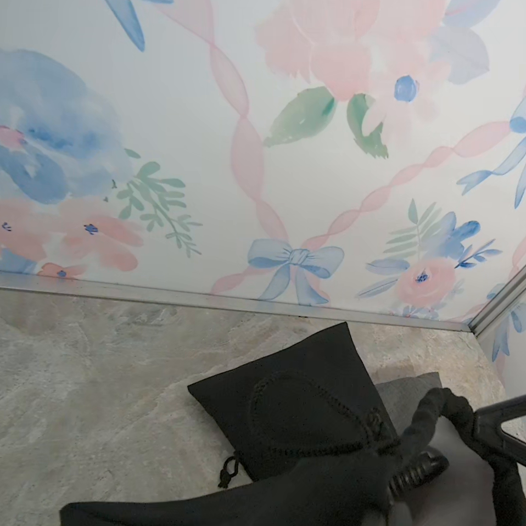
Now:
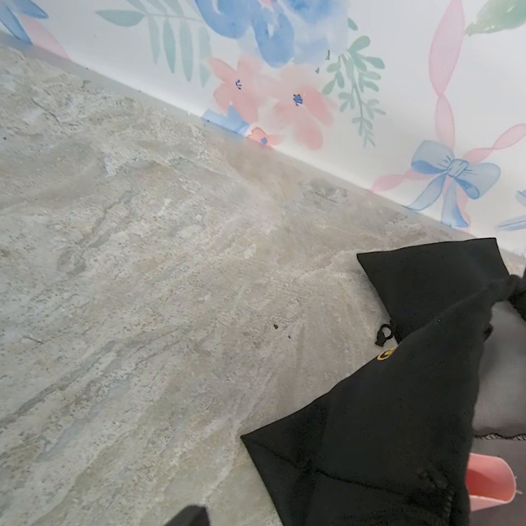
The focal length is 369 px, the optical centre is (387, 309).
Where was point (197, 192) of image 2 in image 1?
out of view
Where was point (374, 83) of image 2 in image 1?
[178, 200]
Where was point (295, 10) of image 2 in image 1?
[56, 149]
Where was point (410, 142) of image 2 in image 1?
[240, 244]
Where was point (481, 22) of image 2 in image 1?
[277, 135]
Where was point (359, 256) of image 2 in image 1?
[191, 388]
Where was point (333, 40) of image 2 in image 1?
[114, 170]
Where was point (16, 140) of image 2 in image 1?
out of view
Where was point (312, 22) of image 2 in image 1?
[81, 157]
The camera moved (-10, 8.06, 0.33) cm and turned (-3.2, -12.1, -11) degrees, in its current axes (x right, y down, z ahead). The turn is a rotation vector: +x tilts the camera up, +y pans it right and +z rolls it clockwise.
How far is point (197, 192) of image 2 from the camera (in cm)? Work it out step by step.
Same point in image 1: out of view, so can't triangulate
Depth ≈ 37.5 cm
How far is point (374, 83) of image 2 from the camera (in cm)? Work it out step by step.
Same point in image 1: (178, 200)
Lens distortion: small, but non-square pixels can throw off triangulation
Depth ≈ 44.2 cm
